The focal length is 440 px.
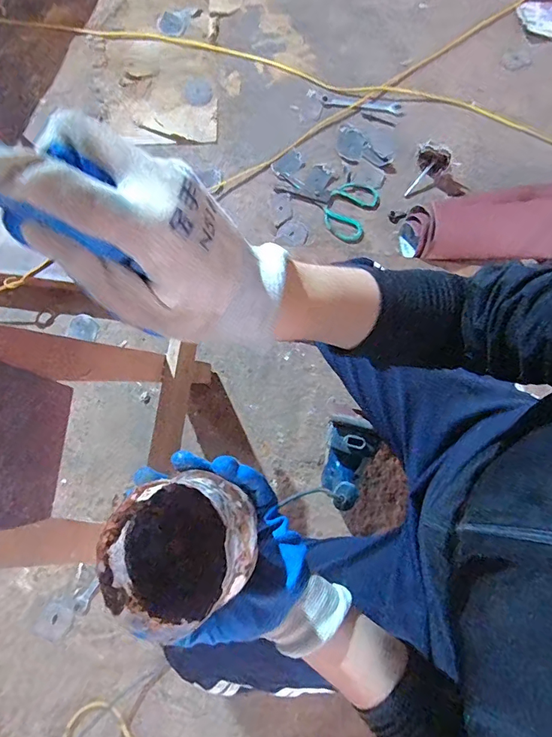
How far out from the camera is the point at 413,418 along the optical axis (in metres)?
0.590

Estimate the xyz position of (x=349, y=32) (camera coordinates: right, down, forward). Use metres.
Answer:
(0.178, -0.816, 1.060)

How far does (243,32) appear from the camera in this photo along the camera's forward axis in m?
1.071

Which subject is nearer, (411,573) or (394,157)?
(411,573)

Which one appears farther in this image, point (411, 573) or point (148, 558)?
point (411, 573)

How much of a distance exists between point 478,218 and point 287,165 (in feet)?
1.409

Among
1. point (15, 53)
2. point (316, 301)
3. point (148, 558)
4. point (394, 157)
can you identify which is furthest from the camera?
point (15, 53)

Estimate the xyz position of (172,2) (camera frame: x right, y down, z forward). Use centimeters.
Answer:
(-26.1, -91.9, 109.8)

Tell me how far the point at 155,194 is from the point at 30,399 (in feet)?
0.348

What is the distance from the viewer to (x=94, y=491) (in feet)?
2.810

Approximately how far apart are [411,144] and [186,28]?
63.4cm

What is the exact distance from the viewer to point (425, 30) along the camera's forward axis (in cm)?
109.2

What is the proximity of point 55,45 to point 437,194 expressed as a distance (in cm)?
104.0

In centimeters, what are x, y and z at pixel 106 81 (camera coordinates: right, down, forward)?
(-40.7, -68.7, 104.7)

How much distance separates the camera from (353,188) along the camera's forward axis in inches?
38.15

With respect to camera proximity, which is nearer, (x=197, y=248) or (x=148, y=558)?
(x=197, y=248)

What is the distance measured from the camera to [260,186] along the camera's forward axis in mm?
986

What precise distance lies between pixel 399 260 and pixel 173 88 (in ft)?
2.264

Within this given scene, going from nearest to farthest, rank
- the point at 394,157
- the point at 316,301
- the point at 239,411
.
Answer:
the point at 316,301 → the point at 239,411 → the point at 394,157

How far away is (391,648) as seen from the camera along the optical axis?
342mm

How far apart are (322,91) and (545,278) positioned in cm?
95.2

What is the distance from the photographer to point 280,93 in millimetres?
1044

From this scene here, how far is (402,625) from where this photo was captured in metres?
0.480
